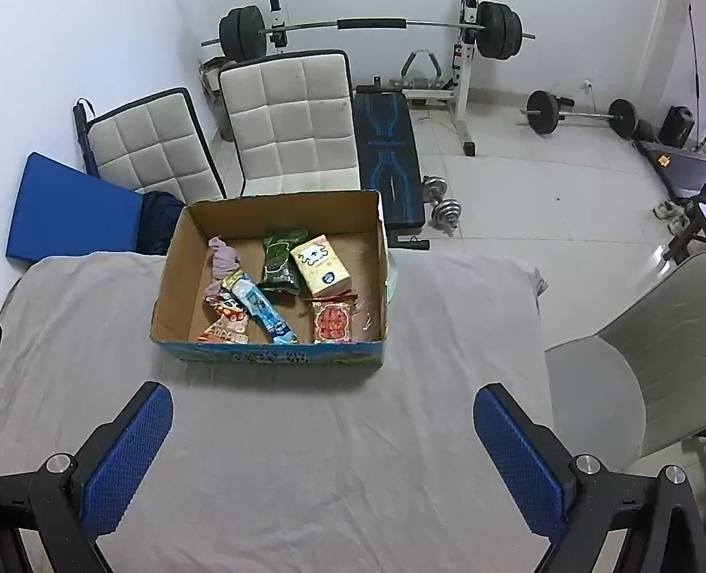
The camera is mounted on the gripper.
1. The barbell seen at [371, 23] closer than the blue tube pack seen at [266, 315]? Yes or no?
no
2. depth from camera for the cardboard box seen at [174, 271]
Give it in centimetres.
51.5 cm
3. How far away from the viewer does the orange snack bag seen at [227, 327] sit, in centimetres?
51.5 cm
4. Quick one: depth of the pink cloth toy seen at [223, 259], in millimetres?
562 mm
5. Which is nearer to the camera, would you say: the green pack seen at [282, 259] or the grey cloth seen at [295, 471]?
the grey cloth
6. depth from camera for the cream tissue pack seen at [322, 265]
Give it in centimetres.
53.7 cm
